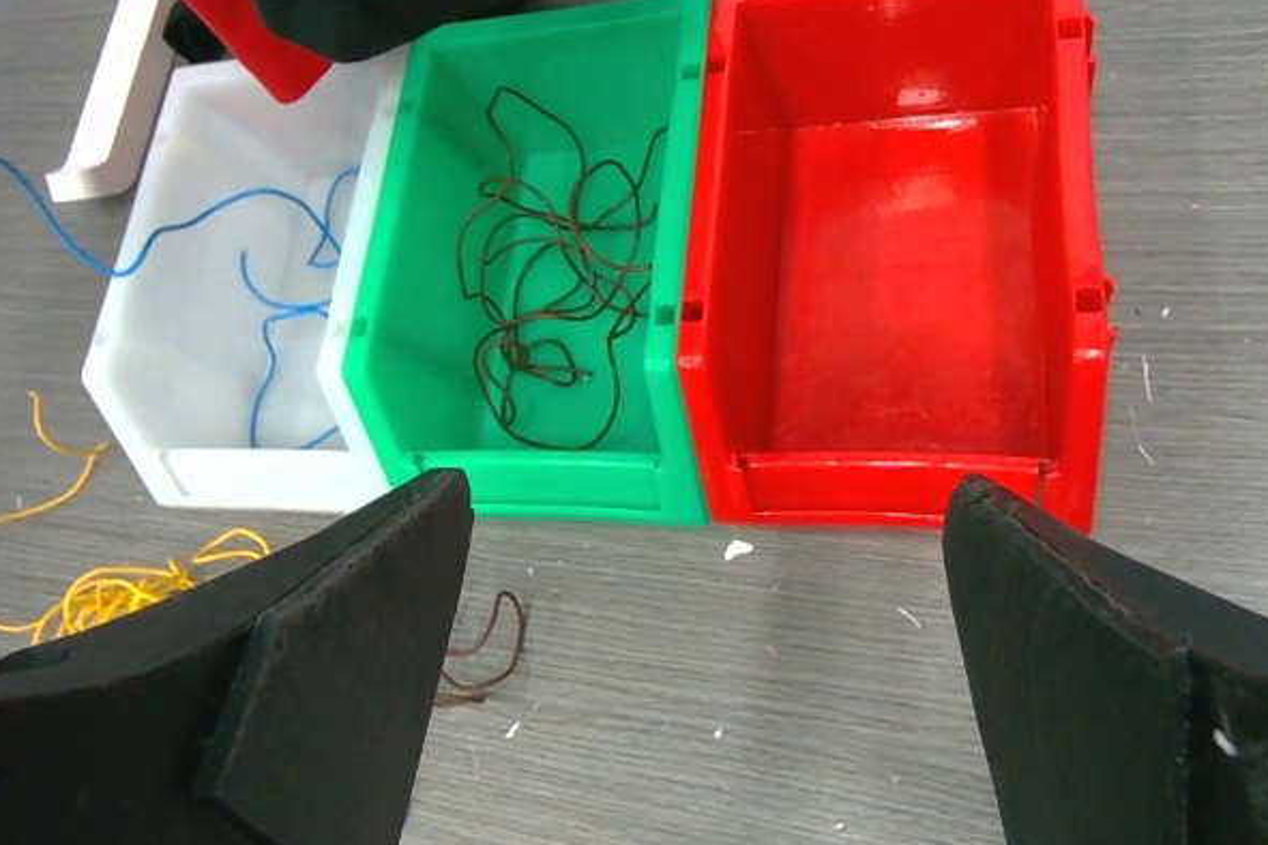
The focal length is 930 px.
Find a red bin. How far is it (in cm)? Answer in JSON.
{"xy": [897, 333], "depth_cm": 34.1}
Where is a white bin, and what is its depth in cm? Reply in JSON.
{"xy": [177, 359], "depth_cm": 38.1}
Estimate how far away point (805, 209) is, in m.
0.368
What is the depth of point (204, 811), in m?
0.074
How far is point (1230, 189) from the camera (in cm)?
32.5
